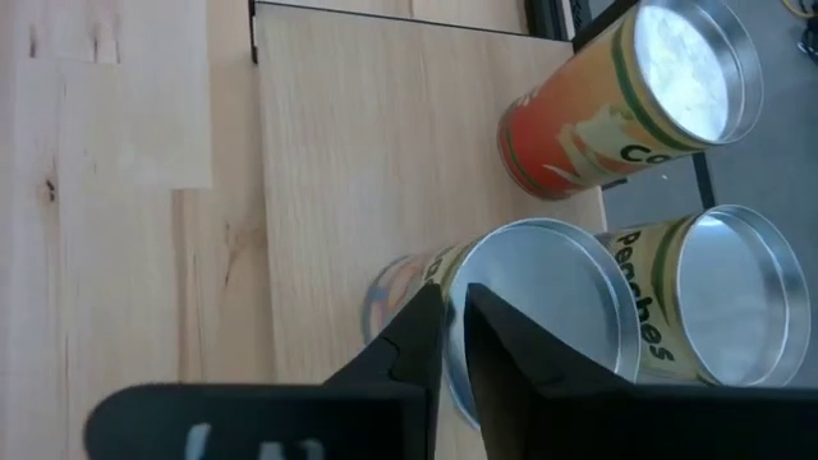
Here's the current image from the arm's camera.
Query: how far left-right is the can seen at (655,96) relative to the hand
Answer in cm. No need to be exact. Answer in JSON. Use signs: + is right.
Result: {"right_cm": 8}
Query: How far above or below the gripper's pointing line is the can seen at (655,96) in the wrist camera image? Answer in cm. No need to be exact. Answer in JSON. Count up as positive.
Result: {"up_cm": 5}
